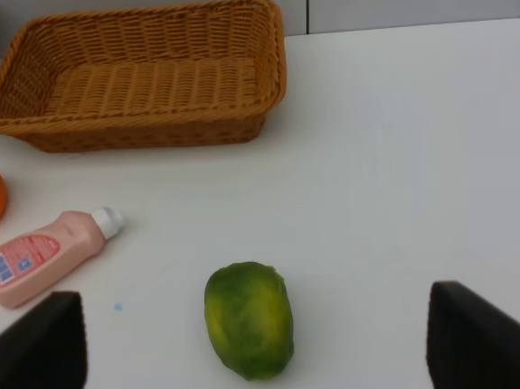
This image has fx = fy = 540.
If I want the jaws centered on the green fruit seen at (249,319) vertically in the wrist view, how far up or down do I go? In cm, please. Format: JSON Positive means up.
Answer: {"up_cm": -14.9}
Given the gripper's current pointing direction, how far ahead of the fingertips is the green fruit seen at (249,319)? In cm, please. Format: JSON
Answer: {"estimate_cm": 19.4}
